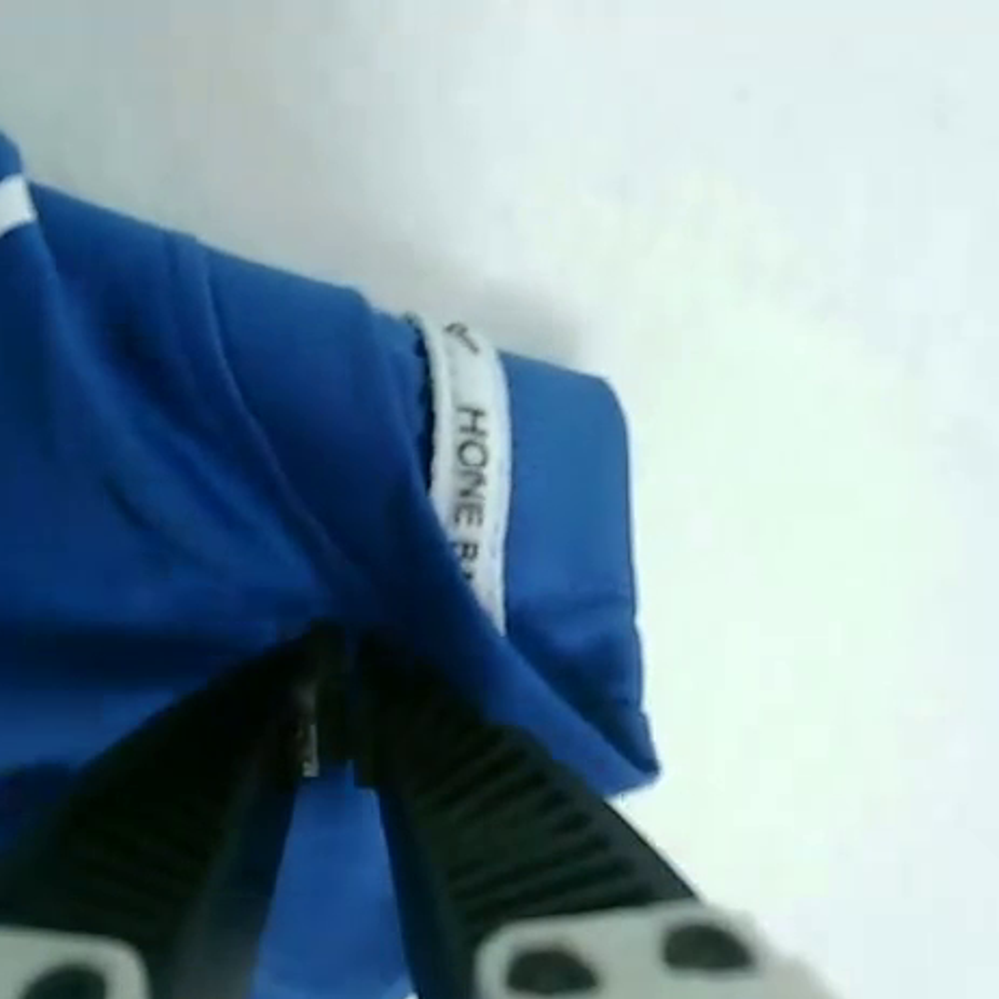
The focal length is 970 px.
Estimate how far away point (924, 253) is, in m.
0.129
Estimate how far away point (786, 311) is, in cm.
13.0
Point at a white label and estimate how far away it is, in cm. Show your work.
Location: (471, 497)
Opposite edges: (456, 324), (488, 617)
Span in the image = √((488 - 456)² + (617 - 324)²) = 295 px
Actual span ≈ 3.8 cm
Depth = focal length × actual span / span in the image = 970 × 3.8 / 295 = 12.5 cm
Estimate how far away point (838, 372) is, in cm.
13.3
